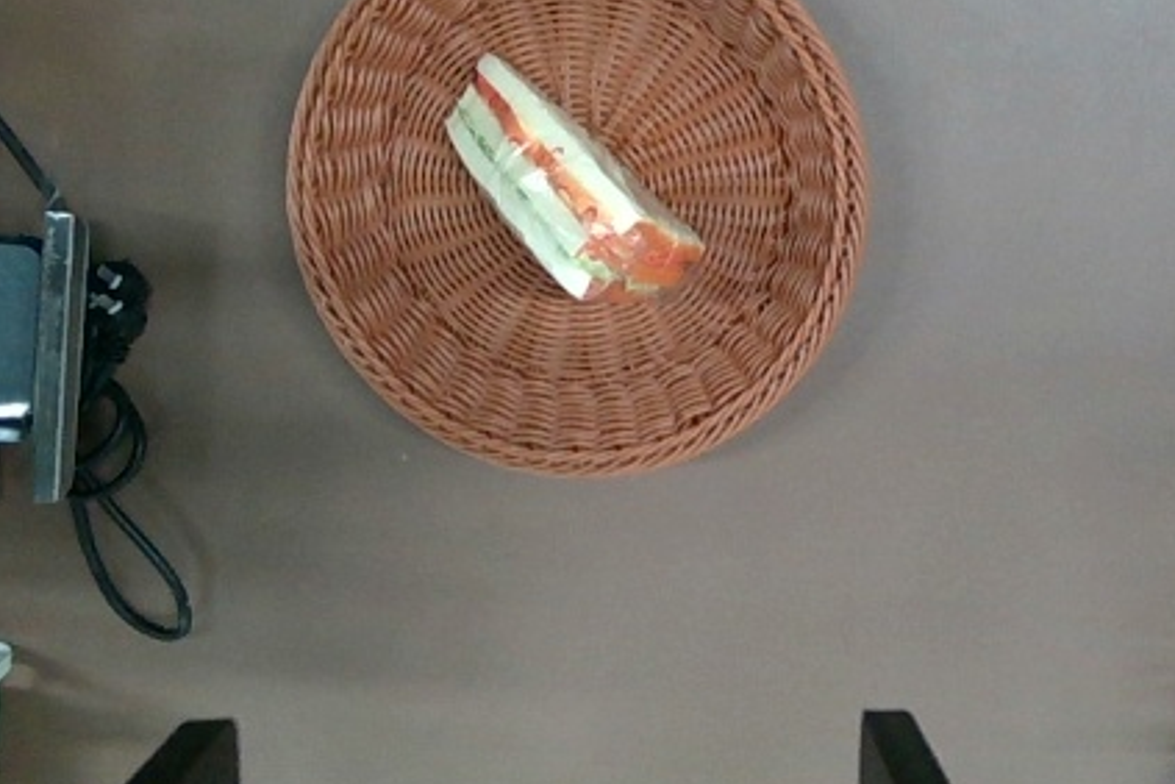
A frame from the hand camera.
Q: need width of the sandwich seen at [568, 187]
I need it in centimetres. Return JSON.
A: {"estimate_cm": 5.7}
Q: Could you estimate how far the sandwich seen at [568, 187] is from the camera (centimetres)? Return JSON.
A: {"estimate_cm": 49.4}
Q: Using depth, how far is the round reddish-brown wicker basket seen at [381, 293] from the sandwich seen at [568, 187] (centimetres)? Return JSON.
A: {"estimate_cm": 15.0}
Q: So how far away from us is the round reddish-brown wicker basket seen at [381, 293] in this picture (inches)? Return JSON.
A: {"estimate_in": 22.9}
